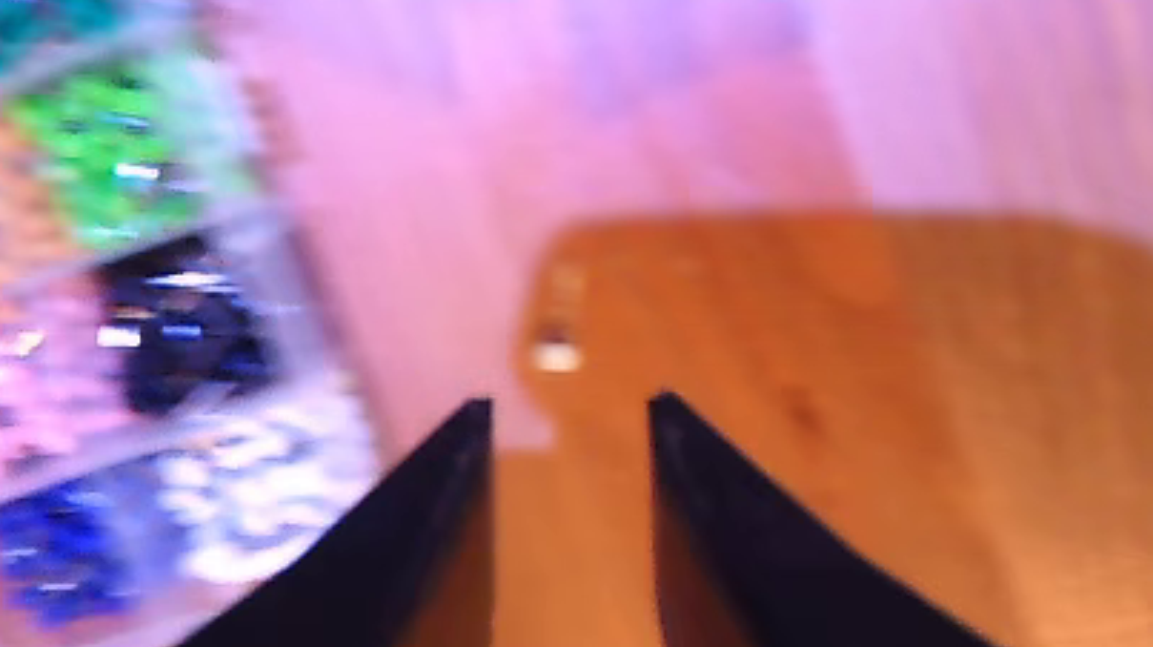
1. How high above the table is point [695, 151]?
0.0 cm
